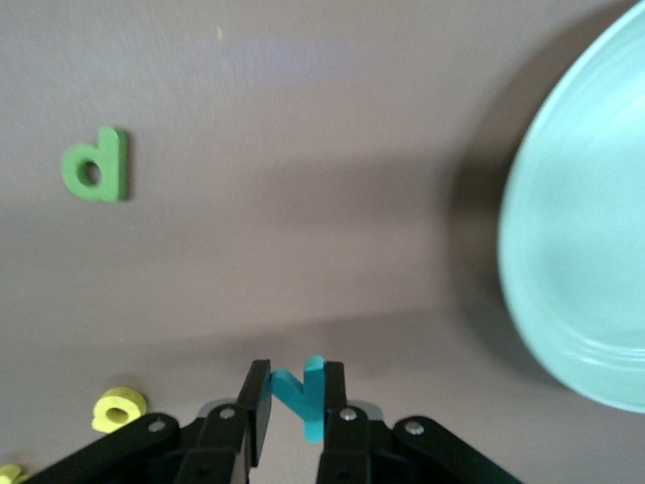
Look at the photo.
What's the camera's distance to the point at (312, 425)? Approximately 15.1 cm.
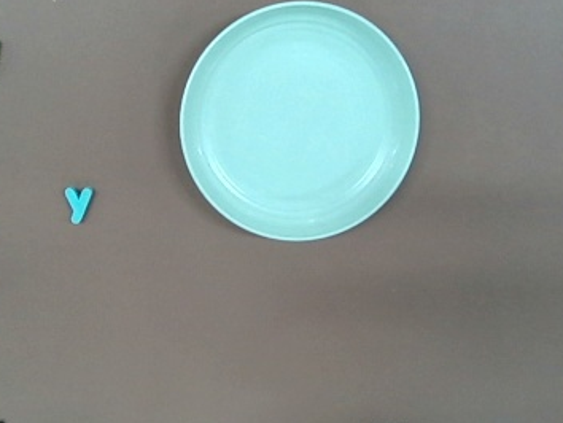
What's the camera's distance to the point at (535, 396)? Approximately 63.5 cm.
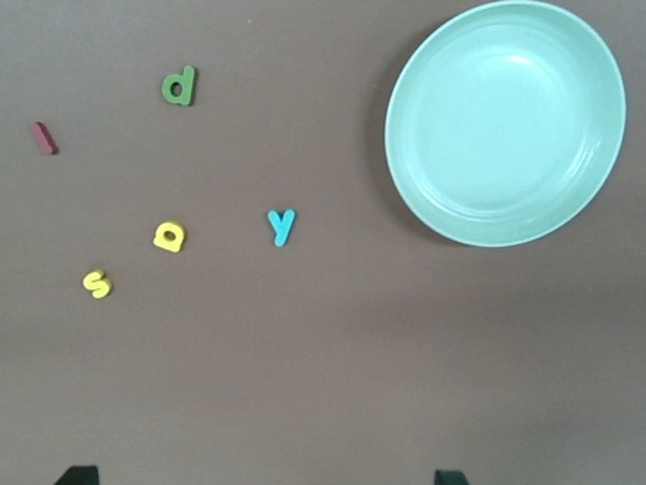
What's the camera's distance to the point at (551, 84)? Approximately 48.9 cm.
